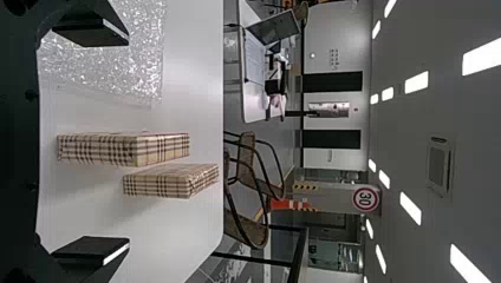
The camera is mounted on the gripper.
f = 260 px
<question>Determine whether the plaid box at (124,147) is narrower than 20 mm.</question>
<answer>no</answer>
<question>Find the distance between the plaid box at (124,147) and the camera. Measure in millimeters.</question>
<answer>248 mm</answer>
